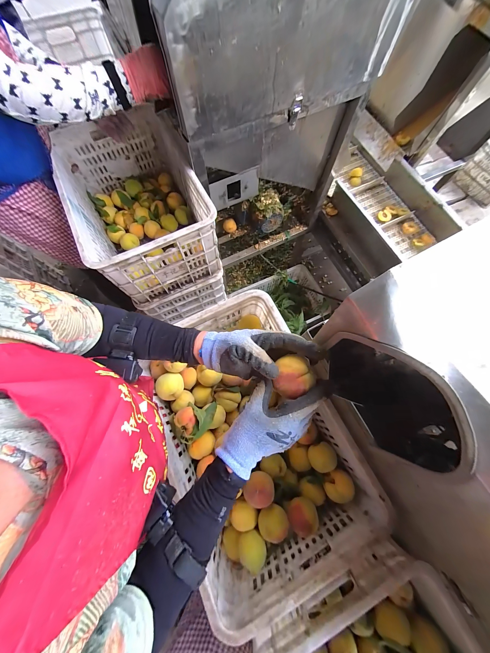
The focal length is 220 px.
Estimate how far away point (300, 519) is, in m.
0.441
